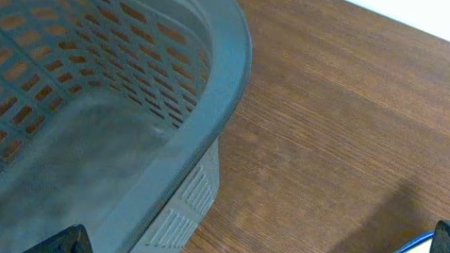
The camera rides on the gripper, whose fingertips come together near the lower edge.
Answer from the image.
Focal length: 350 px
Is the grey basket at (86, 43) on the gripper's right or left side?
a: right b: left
b
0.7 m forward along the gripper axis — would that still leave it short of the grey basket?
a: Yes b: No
b
